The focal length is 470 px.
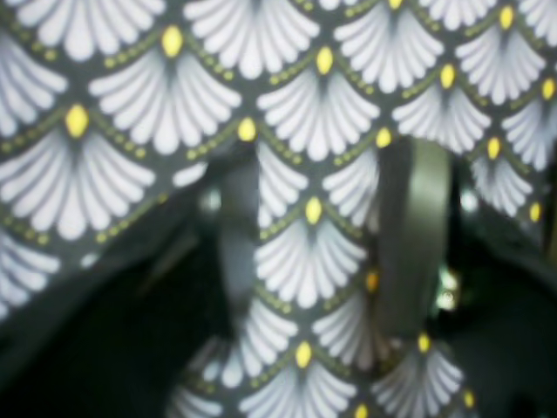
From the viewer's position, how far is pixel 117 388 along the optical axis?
0.078 m

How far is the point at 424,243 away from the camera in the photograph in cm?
8.9

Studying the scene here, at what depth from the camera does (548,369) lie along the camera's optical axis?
6.9 cm

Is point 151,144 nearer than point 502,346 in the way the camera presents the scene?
No

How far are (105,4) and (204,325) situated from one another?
0.249ft

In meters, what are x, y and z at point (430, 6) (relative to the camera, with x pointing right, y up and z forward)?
(0.044, 0.058, 0.131)

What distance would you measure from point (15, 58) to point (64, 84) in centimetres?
1.1

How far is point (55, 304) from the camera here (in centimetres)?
7.4

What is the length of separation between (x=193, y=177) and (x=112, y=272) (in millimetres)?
45

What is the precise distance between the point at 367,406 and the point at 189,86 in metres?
0.101

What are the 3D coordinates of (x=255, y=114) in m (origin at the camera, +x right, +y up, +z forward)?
(-0.005, 0.024, 0.123)

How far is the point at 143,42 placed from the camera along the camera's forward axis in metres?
0.114

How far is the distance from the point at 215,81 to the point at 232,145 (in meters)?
0.016

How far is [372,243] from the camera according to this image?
5.24 inches

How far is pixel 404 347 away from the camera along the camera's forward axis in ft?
0.455

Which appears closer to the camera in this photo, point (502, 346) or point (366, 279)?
point (502, 346)

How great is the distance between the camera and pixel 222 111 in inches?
4.75

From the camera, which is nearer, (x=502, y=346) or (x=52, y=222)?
(x=502, y=346)

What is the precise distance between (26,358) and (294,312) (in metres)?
0.076

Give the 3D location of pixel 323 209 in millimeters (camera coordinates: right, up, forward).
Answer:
(13, 0, 129)

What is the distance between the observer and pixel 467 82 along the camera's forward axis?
0.446 ft
